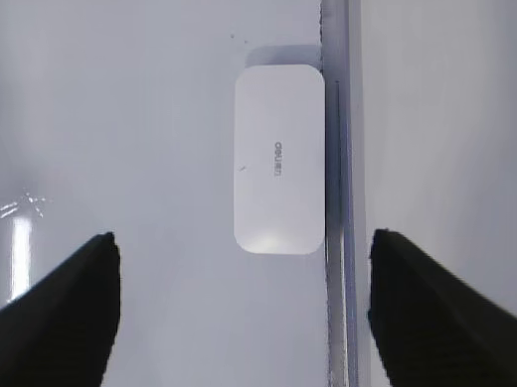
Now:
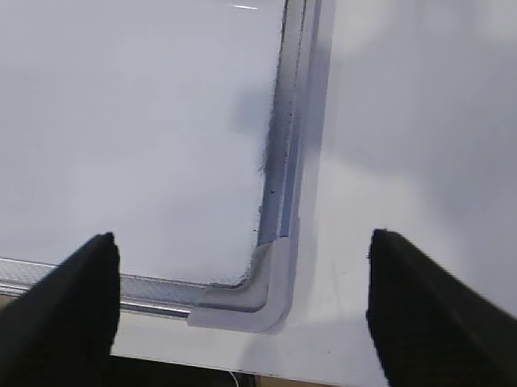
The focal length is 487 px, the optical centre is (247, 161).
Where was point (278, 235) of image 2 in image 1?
out of view
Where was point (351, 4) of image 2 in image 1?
hidden
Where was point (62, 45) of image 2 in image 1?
[149, 310]
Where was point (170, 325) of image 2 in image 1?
out of view
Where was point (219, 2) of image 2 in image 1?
[269, 258]
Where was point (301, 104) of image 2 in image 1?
[352, 348]
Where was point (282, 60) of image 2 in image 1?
[331, 309]
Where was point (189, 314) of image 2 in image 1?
out of view
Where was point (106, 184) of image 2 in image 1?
out of view
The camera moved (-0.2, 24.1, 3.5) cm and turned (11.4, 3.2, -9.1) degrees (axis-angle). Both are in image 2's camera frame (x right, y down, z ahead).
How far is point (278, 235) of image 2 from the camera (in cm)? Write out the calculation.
In image 1: out of view, so can't triangulate
Depth: about 26.3 cm
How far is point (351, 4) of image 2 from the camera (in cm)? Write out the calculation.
In image 1: hidden, so can't triangulate
Depth: about 30.1 cm
